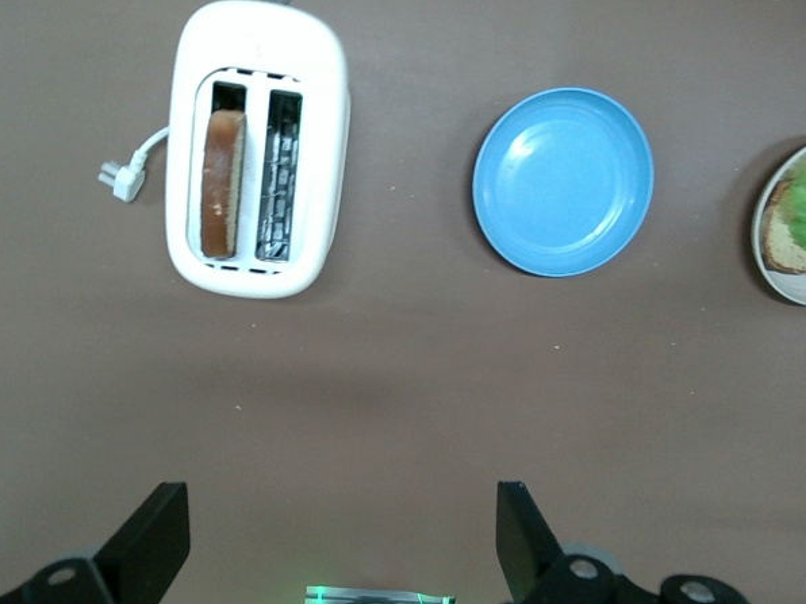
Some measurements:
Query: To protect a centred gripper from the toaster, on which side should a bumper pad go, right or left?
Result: left
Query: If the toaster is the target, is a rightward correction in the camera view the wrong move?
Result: yes
